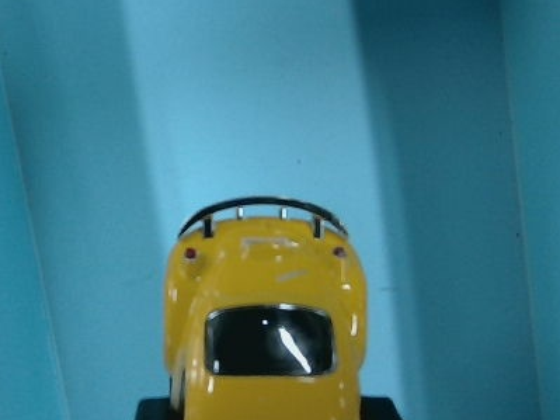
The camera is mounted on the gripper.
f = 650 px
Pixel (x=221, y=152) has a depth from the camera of 11.2 inches.
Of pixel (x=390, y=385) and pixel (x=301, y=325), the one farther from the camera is pixel (x=390, y=385).
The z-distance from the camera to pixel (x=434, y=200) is 11.6 inches.
